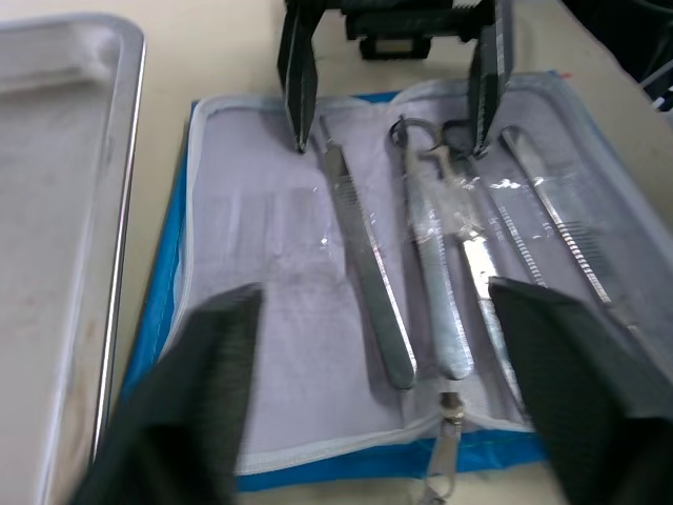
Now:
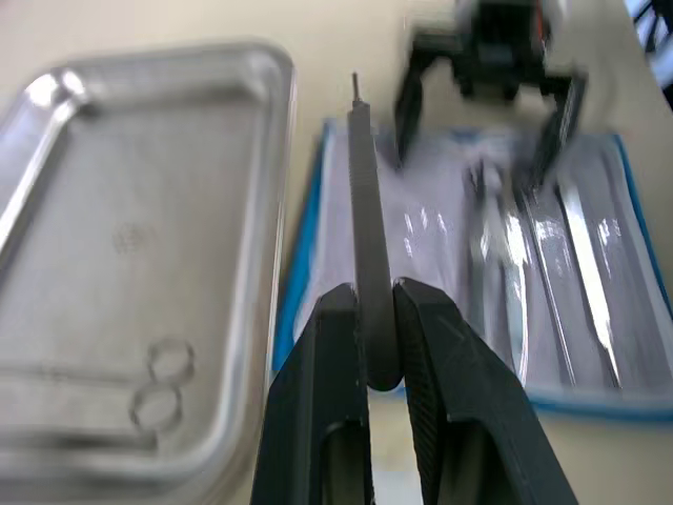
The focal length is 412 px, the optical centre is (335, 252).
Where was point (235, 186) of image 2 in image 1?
[64, 199]
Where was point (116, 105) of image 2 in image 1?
out of view
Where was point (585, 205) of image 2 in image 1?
[543, 155]
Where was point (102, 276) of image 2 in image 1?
out of view
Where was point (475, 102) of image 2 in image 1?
[380, 59]
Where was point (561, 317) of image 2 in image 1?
hidden
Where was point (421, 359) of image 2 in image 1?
on the gripper
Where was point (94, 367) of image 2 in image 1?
out of view
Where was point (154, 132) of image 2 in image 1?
out of view
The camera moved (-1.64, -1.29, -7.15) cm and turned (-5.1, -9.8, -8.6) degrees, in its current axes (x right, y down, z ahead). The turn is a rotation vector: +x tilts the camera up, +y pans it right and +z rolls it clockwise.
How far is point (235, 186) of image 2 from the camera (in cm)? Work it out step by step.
In image 1: (64, 199)
Lens distortion: small
Without the rotation = (64, 199) rotated by (5.1, 9.8, 8.6) degrees = (164, 135)
Disparity in x = 164 - 235 = -71 px
Pixels from centre = 164 - 335 = -171 px
Depth = (focal length * move right - pixels from centre * move ahead) / disparity = (412 * (-1.64) - (-171) * (-7.15)) / (-71) = (-675.68 - 1222.65) / (-71) = -1898.33 / (-71) = 26.7 cm
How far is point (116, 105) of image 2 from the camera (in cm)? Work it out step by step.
In image 1: out of view, so can't triangulate
Depth by eye ≈ 32.2 cm
